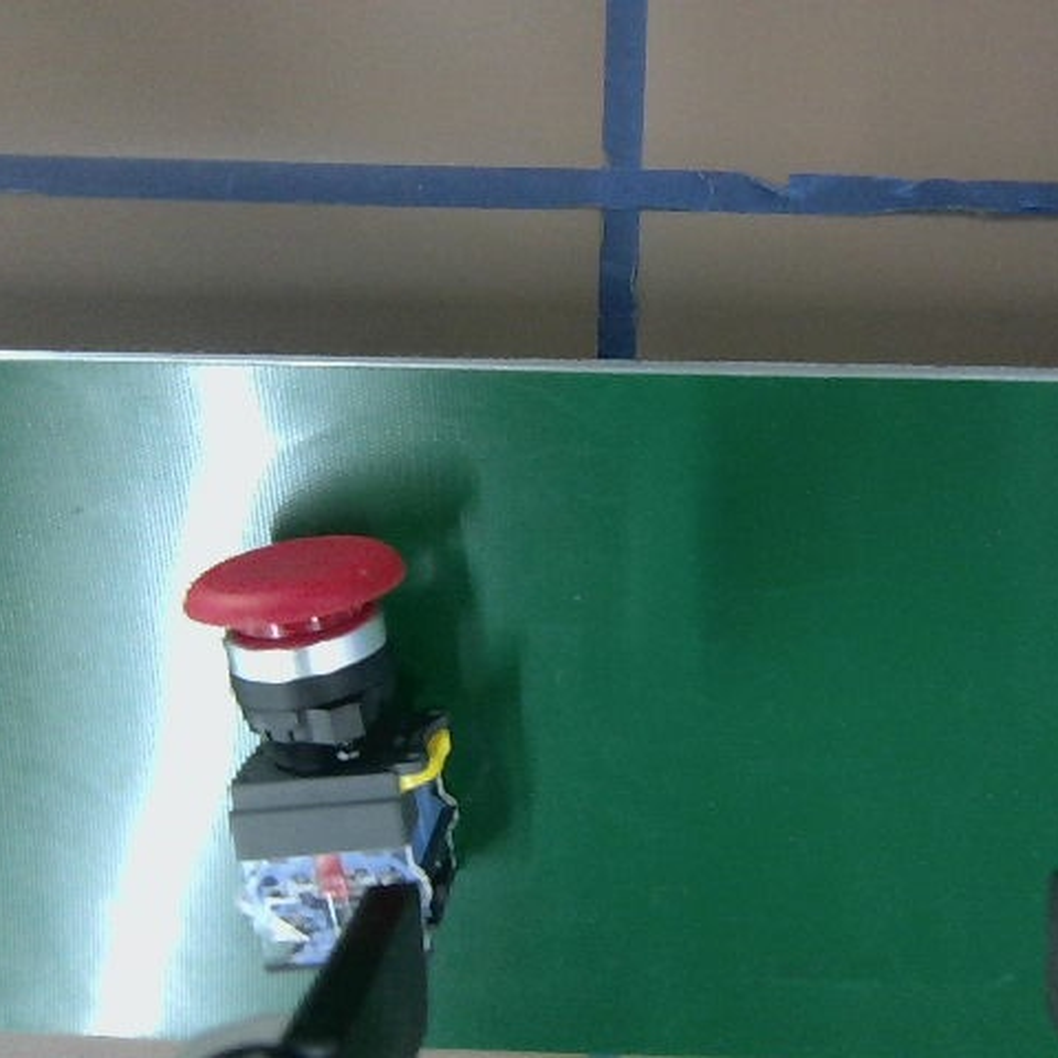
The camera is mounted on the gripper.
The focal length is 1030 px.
longest dimension the red-capped button
Answer in a sentence.

The estimate for the length of the red-capped button is 39 millimetres.

Need depth of the red-capped button from the camera. Answer in a sentence.

The distance between the lens and the red-capped button is 182 millimetres.

